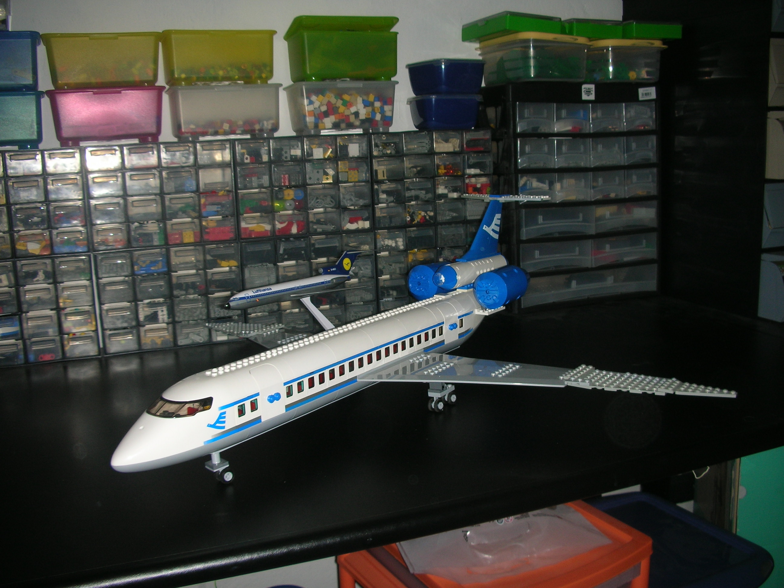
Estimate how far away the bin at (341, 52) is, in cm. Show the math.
Opposite edges: (288, 50), (397, 50)
Physical span ≈ 18.4 cm
Span in the image = 397 - 288 = 109 px
Focal length ≈ 790 px
Depth = focal length × physical span / span in the image = 790 × 18.4 / 109 = 133.4 cm
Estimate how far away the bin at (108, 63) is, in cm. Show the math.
Opposite edges: (48, 61), (158, 59)
Physical span ≈ 16.6 cm
Span in the image = √((158 - 48)² + (61 - 59)²) = 110 px
Depth = focal length × physical span / span in the image = 790 × 16.6 / 110 = 119.2 cm
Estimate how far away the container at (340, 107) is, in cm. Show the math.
Opposite edges: (289, 109), (393, 104)
Physical span ≈ 17.9 cm
Span in the image = √((393 - 289)² + (109 - 104)²) = 104 px
Depth = focal length × physical span / span in the image = 790 × 17.9 / 104 = 136.0 cm
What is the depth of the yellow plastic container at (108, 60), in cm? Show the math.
Opposite edges: (48, 61), (158, 59)
Physical span ≈ 16.7 cm
Span in the image = √((158 - 48)² + (61 - 59)²) = 110 px
Depth = focal length × physical span / span in the image = 790 × 16.7 / 110 = 119.9 cm
